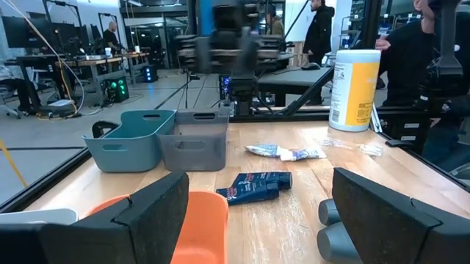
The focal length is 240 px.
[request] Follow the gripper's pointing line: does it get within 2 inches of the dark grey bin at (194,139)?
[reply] Nope
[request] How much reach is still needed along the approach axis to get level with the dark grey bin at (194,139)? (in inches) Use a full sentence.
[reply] Moving straight along its axis, the tool tip reaches the level of the dark grey bin at (194,139) after 12.6 inches.
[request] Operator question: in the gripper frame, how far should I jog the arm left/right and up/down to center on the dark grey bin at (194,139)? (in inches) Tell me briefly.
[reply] It's 3.6 inches to the left and 4.2 inches down.
